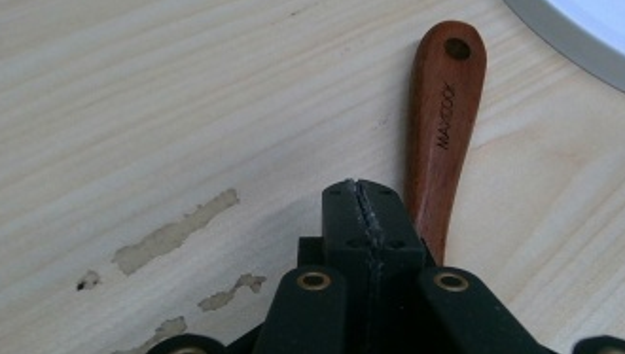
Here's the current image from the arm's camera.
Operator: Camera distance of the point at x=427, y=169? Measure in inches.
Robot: Approx. 4.7 in.
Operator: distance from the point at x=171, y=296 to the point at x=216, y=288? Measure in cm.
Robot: Approx. 1.2 cm.
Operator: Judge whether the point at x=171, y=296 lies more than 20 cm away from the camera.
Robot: No.
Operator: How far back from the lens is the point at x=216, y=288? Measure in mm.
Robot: Approx. 112 mm.
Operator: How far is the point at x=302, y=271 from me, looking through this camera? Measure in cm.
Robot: Approx. 7.3 cm.
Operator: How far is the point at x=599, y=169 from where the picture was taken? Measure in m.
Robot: Approx. 0.132 m.
